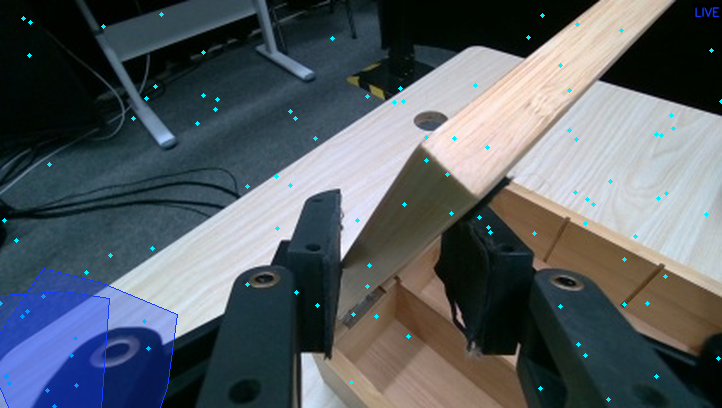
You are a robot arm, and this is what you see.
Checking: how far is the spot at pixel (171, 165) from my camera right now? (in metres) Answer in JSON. {"estimate_m": 1.52}
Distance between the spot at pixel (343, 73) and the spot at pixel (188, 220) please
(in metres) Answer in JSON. {"estimate_m": 1.11}
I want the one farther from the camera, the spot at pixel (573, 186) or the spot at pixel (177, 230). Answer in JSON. {"estimate": "spot at pixel (177, 230)"}
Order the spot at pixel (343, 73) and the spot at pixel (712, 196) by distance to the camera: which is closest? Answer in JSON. {"estimate": "spot at pixel (712, 196)"}
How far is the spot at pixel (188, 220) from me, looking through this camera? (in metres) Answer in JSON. {"estimate_m": 1.30}
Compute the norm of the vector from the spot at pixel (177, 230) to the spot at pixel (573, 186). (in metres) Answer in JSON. {"estimate_m": 1.22}
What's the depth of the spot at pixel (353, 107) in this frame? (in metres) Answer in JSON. {"estimate_m": 1.72}
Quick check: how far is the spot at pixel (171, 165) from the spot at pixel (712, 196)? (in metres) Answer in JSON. {"estimate_m": 1.62}
